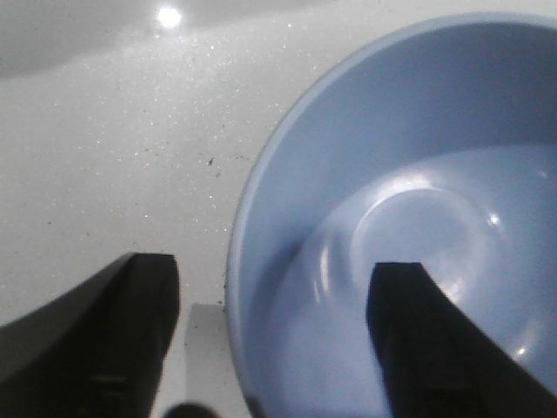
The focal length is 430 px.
distance camera to the point at [53, 103]:
6.5in
far object the point at [479, 285] vs the point at [452, 76]:
the point at [479, 285]
estimated 3D distance, the point at [53, 103] to the point at [452, 76]:
5.6in
